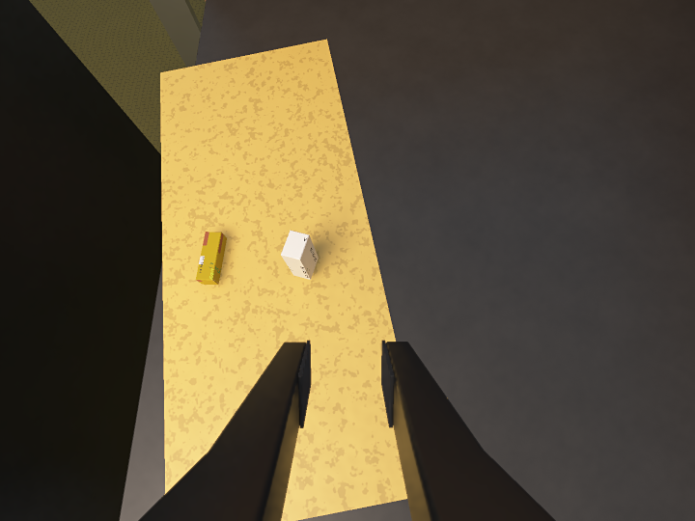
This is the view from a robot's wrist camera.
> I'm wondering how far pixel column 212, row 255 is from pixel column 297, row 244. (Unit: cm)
roughly 12 centimeters
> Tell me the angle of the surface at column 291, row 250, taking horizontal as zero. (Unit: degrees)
roughly 0°
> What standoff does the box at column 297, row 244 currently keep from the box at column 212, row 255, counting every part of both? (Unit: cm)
roughly 9 centimeters
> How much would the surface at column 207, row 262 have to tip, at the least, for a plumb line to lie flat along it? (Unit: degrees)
roughly 90°
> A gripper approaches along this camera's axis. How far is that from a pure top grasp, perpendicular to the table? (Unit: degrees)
roughly 21°
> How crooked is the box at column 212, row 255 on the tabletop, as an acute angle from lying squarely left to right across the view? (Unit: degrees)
roughly 87°
